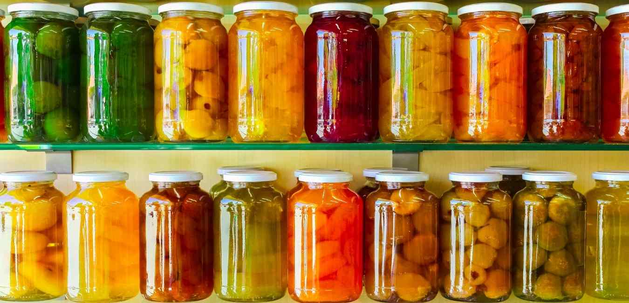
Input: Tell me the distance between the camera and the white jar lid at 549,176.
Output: 117.6 centimetres.
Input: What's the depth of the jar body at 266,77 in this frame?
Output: 115.8 centimetres.
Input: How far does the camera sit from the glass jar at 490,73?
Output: 116.5 centimetres.
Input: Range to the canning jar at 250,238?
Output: 119.0 centimetres.
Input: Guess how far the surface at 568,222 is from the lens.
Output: 118.7 centimetres.
